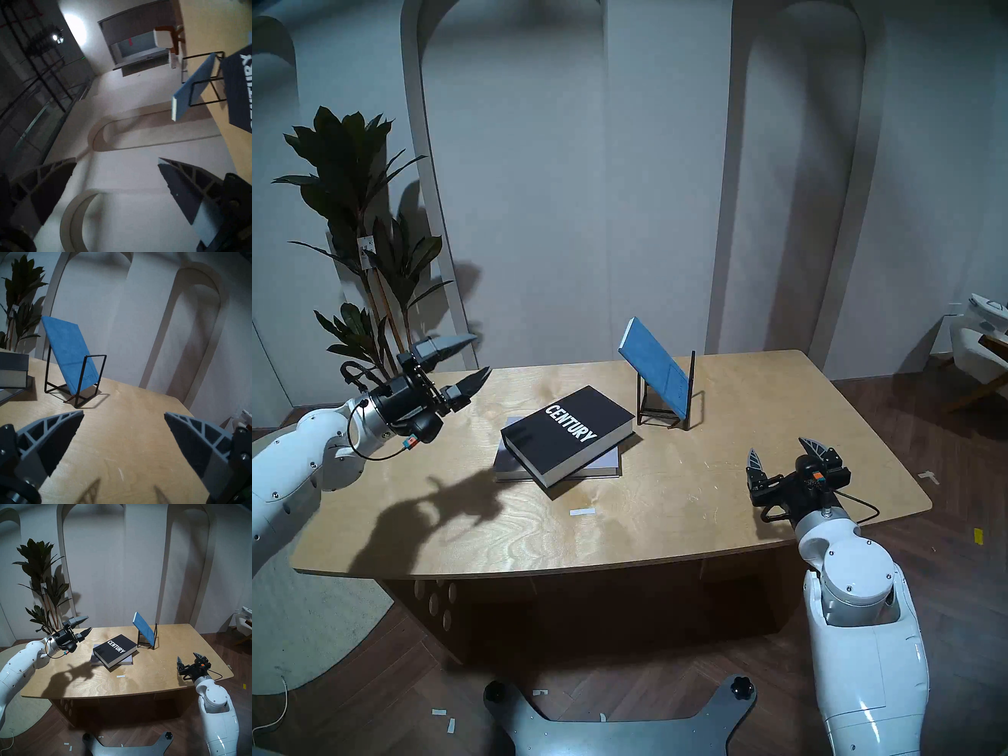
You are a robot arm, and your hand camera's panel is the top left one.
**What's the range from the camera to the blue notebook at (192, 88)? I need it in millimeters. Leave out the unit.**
340

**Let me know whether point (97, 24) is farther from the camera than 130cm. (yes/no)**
yes

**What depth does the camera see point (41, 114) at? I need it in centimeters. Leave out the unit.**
373.6

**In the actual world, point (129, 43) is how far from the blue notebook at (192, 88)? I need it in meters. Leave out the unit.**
6.071

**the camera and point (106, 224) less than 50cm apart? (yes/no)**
no

